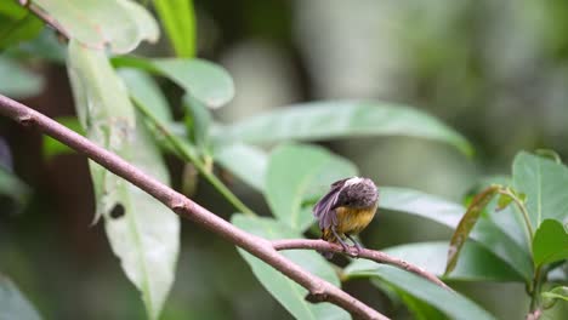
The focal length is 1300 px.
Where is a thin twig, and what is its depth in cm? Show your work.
Pixel: (359, 255)
Opposite edges: (272, 241), (452, 290)
Span in the image = √((452 − 272)² + (290 − 241)²) = 187 px
True span ≈ 11.8 cm
Depth = focal length × true span ÷ span in the image = 1300 × 11.8 ÷ 187 = 82.0 cm
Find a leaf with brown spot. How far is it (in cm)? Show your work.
Pixel: (467, 224)
Opposite edges: (444, 274), (490, 186)
Span in the image = √((490 − 444)² + (274 − 186)²) = 99 px
True span ≈ 7.4 cm
Depth = focal length × true span ÷ span in the image = 1300 × 7.4 ÷ 99 = 97.2 cm
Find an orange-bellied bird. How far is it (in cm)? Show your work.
Pixel: (346, 210)
Opposite edges: (323, 253), (367, 178)
Span in the image = √((367 − 323)² + (253 − 178)²) = 87 px
True span ≈ 5.9 cm
Depth = focal length × true span ÷ span in the image = 1300 × 5.9 ÷ 87 = 88.2 cm
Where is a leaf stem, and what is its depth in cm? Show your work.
Pixel: (194, 160)
Opposite edges: (131, 97), (255, 215)
Span in the image = √((255 − 131)² + (215 − 97)²) = 171 px
True span ≈ 16.2 cm
Depth = focal length × true span ÷ span in the image = 1300 × 16.2 ÷ 171 = 123.2 cm
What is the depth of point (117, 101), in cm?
110.7
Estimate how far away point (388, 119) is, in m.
1.405
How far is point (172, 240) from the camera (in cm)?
110.1
